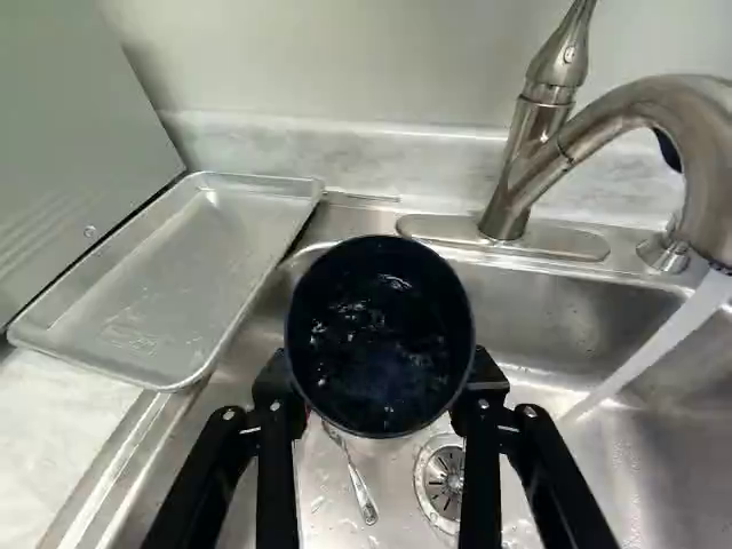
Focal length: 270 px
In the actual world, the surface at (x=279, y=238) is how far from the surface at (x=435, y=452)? That's roughly 37.3 centimetres.
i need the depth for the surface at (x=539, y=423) Roughly 11.2 centimetres.
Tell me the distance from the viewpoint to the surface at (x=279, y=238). 37.0 centimetres from the camera.
